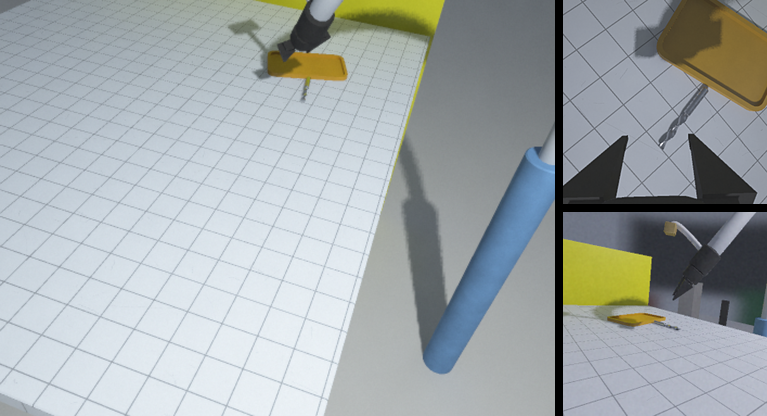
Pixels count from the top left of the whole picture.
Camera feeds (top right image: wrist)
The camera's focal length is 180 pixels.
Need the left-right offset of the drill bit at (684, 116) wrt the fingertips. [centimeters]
right 3.4 centimeters
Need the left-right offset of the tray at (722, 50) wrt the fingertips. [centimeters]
right 9.8 centimeters
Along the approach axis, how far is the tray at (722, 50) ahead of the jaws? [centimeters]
approximately 15.6 centimeters
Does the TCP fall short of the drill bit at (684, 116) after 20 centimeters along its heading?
nope
